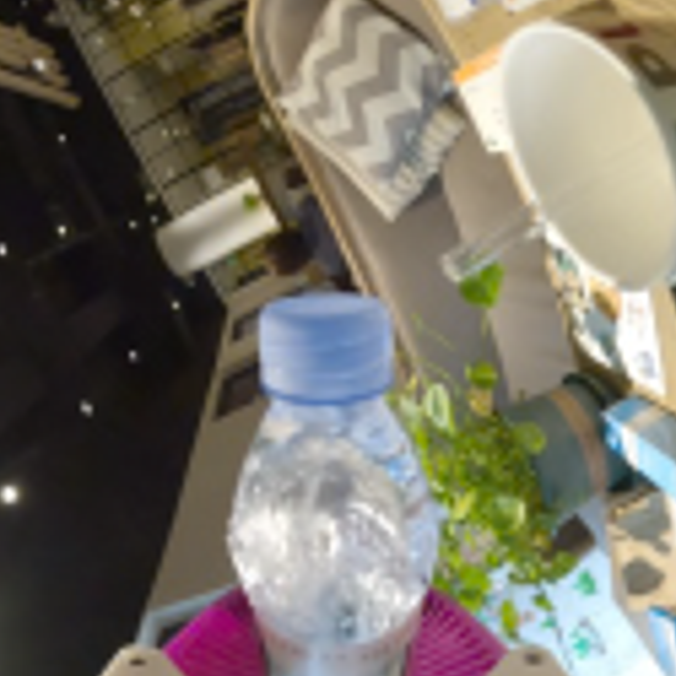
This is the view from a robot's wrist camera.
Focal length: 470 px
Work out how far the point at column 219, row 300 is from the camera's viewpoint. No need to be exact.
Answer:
20 feet
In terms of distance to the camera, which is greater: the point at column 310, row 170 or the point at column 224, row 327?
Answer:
The point at column 224, row 327
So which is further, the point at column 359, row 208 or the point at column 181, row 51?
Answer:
The point at column 181, row 51
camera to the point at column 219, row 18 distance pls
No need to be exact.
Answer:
16 feet
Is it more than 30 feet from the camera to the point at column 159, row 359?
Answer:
No
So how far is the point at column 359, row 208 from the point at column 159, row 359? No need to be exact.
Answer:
14 feet
